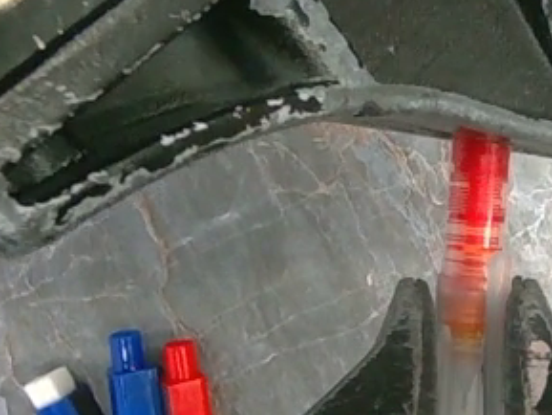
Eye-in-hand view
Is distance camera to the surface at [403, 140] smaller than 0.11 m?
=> No.
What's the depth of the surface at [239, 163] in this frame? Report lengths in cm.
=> Close to 25.7 cm.
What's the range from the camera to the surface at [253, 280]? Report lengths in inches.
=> The camera is 10.2 in from the surface at [253, 280].
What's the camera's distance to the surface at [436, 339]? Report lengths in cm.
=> Depth: 11.3 cm.
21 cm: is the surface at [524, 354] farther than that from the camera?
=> No.
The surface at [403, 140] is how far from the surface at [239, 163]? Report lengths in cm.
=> Approximately 4.9 cm.
